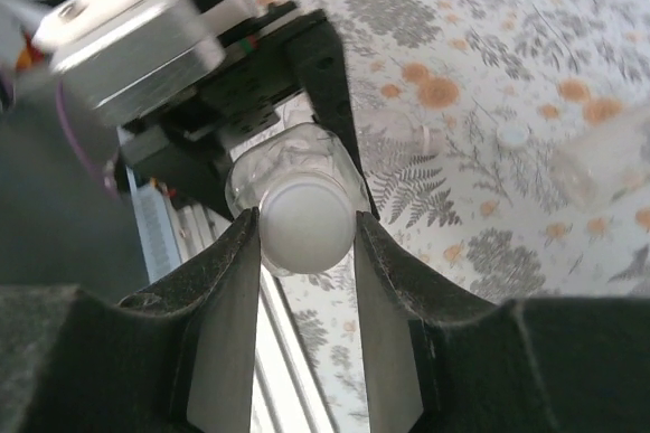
1. Is the loose cap near x=511, y=134 still farther away than 100 mm along the line the tool tip is pointing?
yes
2. Before grasping the loose cap near x=511, y=134, should you move the gripper right?
yes
3. How far is it from the fingertips to the white cap near x=304, y=215?
The distance from the fingertips to the white cap near x=304, y=215 is 7 mm.
